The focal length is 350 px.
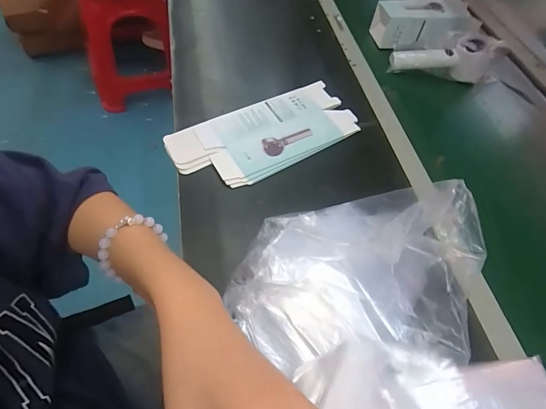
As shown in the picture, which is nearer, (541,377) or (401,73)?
(541,377)

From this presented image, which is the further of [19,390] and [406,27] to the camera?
[406,27]

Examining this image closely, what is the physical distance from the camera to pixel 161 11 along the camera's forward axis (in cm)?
118.7

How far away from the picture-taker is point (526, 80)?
2.067 ft

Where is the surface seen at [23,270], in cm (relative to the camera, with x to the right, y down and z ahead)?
(-19.9, 5.2, 27.2)

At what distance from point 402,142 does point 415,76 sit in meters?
0.18

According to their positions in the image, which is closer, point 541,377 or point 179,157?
point 541,377

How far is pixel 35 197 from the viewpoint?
26.6 centimetres

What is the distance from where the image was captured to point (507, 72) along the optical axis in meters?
0.62

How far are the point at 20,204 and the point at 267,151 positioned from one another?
29.7cm

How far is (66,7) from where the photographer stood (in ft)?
4.33

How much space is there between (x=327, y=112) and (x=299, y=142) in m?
0.07

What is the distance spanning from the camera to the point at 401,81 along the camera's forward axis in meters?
0.60

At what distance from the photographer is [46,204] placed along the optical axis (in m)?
0.27

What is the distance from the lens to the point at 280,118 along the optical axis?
509mm

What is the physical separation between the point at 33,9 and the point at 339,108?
1415 millimetres

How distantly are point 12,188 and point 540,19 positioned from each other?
152.8cm

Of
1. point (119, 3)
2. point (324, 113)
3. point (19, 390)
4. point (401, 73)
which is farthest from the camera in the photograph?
point (119, 3)

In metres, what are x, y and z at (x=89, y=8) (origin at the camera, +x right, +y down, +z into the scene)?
(-0.605, -0.645, 1.128)

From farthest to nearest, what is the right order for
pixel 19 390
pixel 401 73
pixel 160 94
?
pixel 160 94
pixel 401 73
pixel 19 390

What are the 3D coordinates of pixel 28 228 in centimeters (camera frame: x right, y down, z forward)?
(-18.8, 1.8, 26.2)

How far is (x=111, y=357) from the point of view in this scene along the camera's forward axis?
45.6cm

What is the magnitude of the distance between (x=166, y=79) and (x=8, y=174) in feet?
3.92
